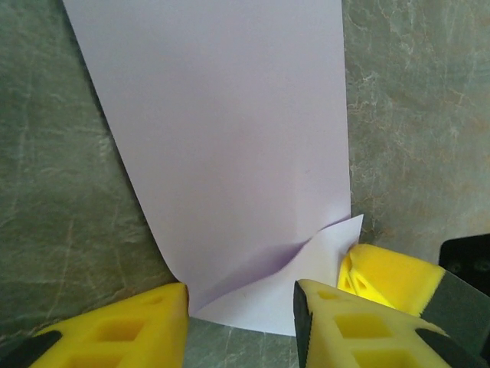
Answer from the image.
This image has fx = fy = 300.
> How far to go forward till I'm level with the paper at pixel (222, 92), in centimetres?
2.6
